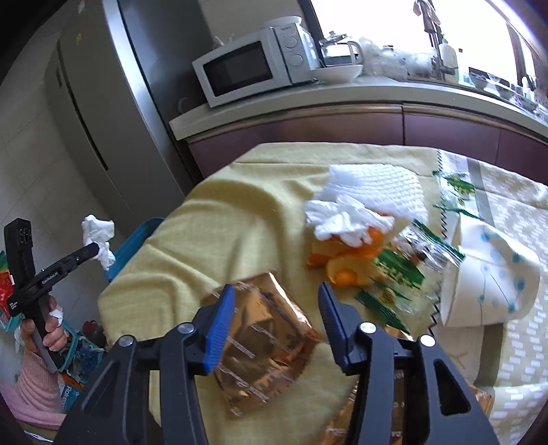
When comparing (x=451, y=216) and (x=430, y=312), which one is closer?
(x=430, y=312)

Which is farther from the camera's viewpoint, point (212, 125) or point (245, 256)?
point (212, 125)

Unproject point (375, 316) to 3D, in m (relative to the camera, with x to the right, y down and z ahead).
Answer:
(0.072, 0.056, 0.131)

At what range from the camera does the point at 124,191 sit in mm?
884

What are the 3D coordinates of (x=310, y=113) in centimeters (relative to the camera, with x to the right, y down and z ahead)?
(9.5, -33.3, 49.2)

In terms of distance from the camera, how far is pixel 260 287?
0.144m

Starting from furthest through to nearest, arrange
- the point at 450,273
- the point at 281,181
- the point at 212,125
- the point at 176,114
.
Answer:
the point at 176,114 → the point at 212,125 → the point at 281,181 → the point at 450,273

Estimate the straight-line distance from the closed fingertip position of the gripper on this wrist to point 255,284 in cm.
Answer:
2.3

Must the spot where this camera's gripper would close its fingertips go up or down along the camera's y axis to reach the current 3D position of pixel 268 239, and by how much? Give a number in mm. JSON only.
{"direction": "up", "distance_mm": 34}

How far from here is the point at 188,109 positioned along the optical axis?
0.704 metres

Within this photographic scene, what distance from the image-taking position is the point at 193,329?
7.5cm

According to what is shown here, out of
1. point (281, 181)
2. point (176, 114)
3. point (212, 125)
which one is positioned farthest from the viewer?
point (176, 114)

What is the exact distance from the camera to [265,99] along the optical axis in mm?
512

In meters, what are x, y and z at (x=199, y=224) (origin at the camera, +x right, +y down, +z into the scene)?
(-0.105, -0.018, 0.278)

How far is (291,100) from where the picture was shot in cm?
48.3

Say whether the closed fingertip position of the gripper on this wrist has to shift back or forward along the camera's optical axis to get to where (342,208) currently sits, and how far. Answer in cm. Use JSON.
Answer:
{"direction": "forward", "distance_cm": 4.1}

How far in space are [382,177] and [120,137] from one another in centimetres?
92.4

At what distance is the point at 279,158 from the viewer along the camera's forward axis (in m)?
0.354

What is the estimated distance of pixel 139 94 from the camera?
1.605ft

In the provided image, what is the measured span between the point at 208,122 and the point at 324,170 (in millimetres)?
516

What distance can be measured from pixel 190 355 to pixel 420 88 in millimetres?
631

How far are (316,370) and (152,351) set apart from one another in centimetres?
10.2

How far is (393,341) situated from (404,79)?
3.321 ft

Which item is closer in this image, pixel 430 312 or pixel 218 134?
pixel 430 312

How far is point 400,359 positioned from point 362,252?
9.3cm

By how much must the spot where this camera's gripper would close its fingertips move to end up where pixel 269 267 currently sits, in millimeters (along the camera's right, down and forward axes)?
(-6, -9, 62)

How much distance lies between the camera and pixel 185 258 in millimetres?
234
